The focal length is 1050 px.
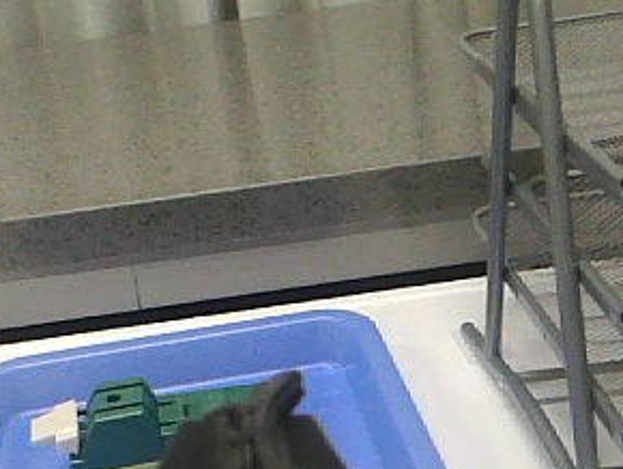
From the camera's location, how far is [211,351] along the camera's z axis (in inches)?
26.35

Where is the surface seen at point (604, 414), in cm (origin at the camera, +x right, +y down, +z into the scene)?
(12.8, 7.8, 47.1)

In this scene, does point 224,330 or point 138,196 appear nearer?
point 224,330

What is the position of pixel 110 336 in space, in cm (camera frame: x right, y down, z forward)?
(-14.5, 7.4, 75.0)

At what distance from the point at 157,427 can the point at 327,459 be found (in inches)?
18.63

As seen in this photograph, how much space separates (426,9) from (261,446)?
1134 mm

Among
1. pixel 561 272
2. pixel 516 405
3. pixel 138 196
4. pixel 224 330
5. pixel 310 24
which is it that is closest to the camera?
pixel 561 272

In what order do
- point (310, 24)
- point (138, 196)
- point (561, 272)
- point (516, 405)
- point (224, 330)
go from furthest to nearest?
point (310, 24)
point (138, 196)
point (224, 330)
point (516, 405)
point (561, 272)

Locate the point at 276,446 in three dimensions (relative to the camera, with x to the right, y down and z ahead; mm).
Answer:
(-4, 22, 107)

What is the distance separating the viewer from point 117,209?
0.725 m

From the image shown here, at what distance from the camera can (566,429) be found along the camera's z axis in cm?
57.6

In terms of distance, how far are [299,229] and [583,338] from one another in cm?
30.6

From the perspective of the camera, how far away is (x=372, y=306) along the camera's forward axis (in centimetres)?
74.8

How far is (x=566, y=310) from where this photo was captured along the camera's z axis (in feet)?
1.565

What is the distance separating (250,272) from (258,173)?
0.238 feet

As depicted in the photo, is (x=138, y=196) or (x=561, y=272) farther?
(x=138, y=196)

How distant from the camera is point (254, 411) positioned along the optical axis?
0.382 ft

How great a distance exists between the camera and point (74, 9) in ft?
4.043

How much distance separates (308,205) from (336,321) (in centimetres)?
10.5

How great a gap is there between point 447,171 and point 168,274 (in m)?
0.212

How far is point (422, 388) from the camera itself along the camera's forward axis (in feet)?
2.116

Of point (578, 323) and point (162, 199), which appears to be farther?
point (162, 199)

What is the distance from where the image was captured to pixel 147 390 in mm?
586
